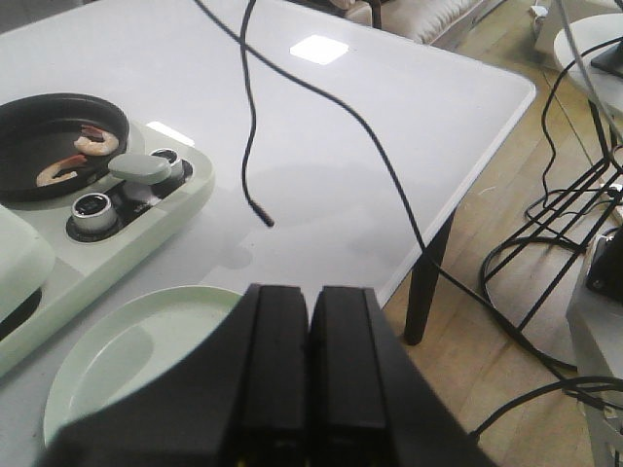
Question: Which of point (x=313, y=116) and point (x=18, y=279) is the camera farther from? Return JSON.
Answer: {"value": "point (x=313, y=116)"}

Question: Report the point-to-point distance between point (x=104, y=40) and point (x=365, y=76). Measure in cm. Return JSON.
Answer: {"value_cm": 44.6}

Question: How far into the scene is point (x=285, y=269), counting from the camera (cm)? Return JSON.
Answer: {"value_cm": 47.5}

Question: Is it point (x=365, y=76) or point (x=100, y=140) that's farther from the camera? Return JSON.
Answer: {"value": "point (x=365, y=76)"}

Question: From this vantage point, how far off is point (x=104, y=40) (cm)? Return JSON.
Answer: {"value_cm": 81.5}

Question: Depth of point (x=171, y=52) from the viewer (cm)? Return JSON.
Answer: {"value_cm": 79.8}

